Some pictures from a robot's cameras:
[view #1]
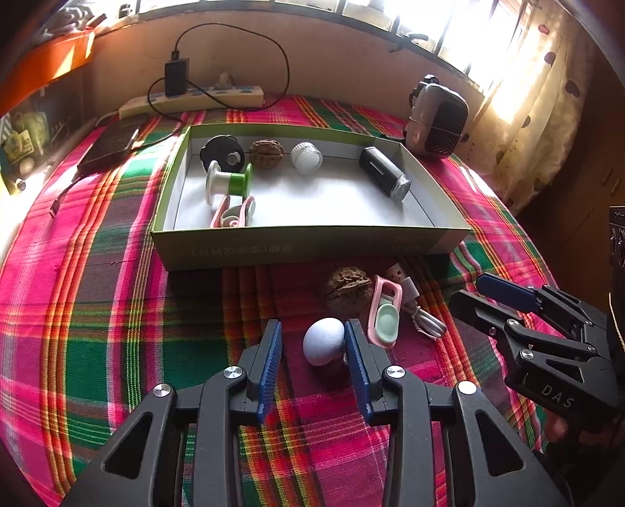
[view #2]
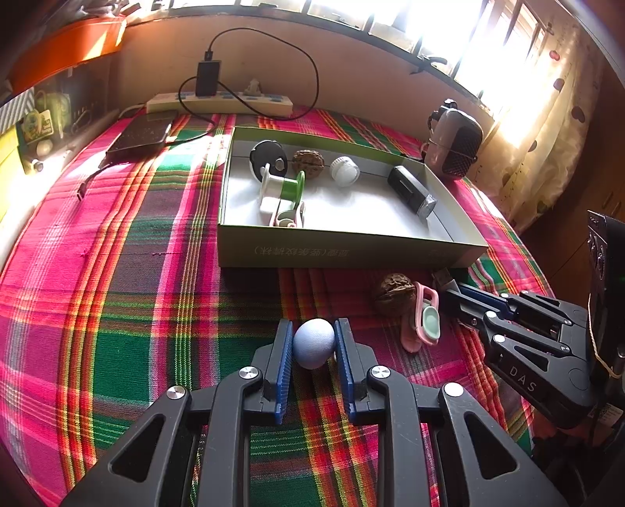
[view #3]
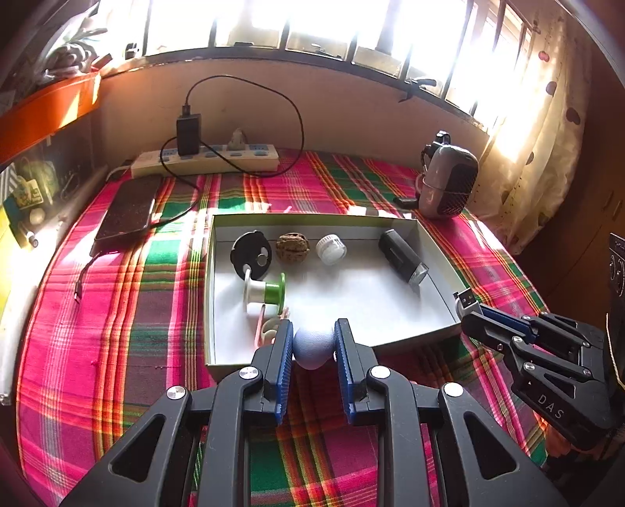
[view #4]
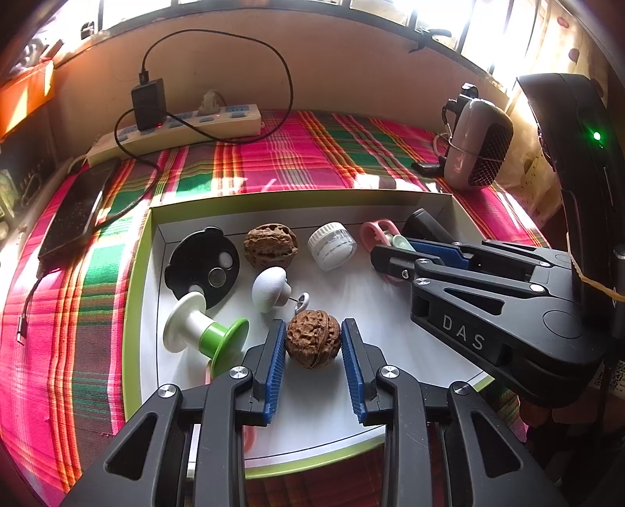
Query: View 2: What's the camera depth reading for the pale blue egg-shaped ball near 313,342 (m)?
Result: 0.109 m
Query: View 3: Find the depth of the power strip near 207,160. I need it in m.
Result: 0.332 m
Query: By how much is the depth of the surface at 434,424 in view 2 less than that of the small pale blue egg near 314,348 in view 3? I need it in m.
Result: 0.048 m
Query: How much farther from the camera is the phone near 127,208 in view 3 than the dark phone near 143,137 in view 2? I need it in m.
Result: 0.030 m
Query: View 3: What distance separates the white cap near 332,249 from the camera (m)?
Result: 0.230 m
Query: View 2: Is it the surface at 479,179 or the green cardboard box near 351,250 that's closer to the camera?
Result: The green cardboard box near 351,250
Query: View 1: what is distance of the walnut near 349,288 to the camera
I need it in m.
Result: 0.130 m
